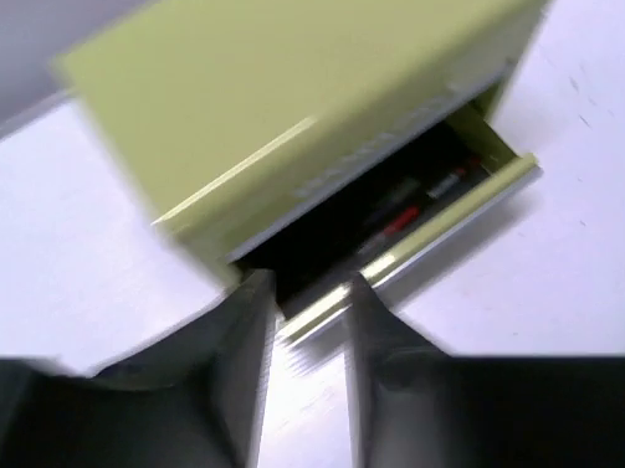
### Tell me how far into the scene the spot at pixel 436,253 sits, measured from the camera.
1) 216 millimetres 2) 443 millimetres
2

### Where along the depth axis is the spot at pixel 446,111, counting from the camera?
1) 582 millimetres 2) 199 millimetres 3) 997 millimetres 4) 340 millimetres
4

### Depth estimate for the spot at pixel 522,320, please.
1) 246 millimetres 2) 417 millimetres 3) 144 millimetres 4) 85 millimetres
2

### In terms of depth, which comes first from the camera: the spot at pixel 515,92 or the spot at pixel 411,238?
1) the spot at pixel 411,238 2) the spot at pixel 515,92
1

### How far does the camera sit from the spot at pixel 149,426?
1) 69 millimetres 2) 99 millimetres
1

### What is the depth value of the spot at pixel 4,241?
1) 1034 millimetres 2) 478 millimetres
2

